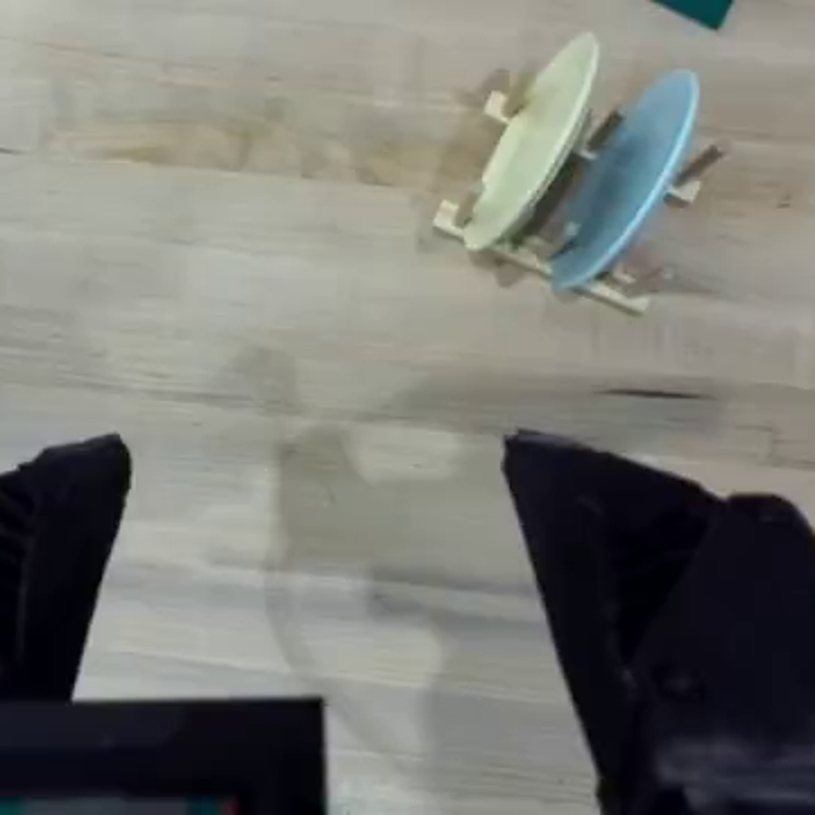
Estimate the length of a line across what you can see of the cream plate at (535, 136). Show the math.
Physical span ≈ 11.2 cm
Edges: (467, 245), (598, 47)
Span in the image = sqrt((598 - 467)^2 + (245 - 47)^2) = 237 px
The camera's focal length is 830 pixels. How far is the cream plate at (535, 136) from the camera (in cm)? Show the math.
Depth = focal length * physical span / span in the image = 830 * 11.2 / 237 = 39.2 cm
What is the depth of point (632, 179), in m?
0.389
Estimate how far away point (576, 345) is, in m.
0.471
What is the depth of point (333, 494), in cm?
47.2
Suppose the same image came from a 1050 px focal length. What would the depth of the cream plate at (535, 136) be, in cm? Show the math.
Depth = focal length * physical span / span in the image = 1050 * 11.2 / 237 = 49.6 cm
